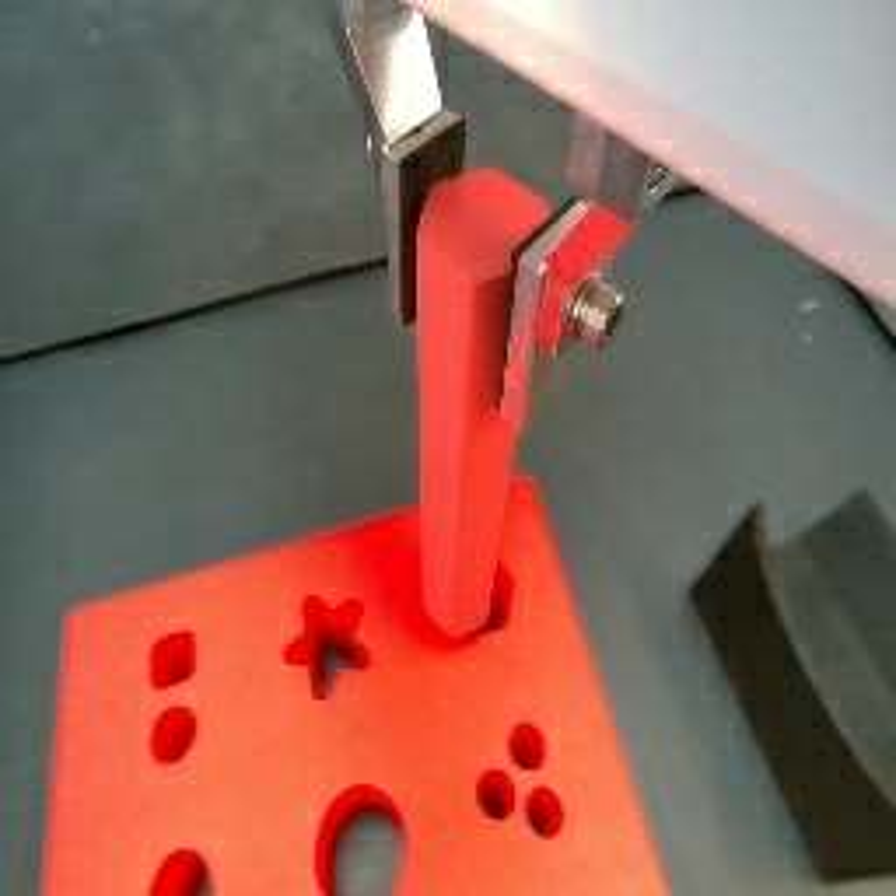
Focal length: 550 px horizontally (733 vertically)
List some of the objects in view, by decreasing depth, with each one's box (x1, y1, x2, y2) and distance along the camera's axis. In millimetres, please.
1. black curved block: [693, 494, 896, 878]; 300 mm
2. red board with holes: [46, 480, 665, 896]; 231 mm

